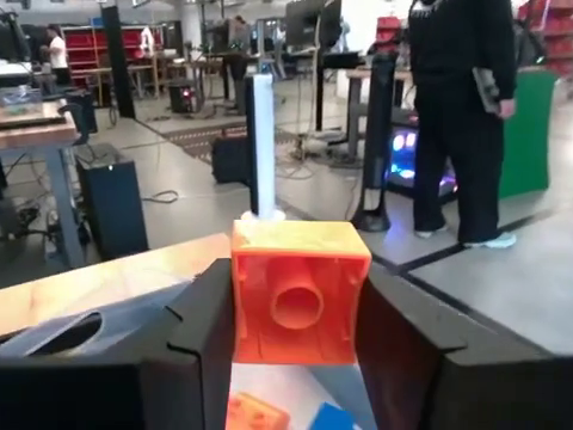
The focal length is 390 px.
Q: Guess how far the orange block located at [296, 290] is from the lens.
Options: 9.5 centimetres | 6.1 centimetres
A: 9.5 centimetres
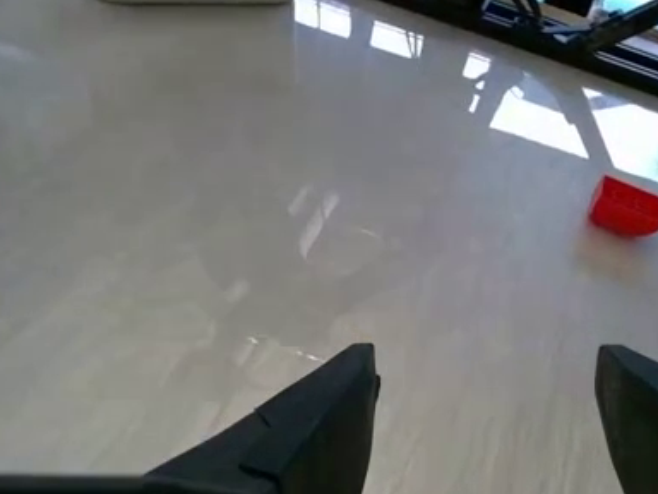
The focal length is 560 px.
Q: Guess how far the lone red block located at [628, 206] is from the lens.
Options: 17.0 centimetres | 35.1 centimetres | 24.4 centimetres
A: 35.1 centimetres
